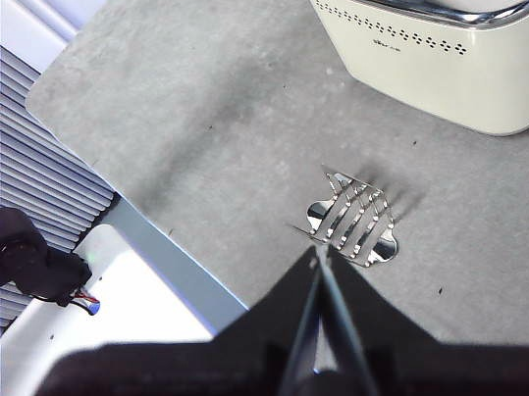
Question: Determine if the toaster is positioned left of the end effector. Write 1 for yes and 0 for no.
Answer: 0

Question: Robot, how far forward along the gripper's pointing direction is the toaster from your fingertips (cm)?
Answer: ~24.0 cm.

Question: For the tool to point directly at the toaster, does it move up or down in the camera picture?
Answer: Up.

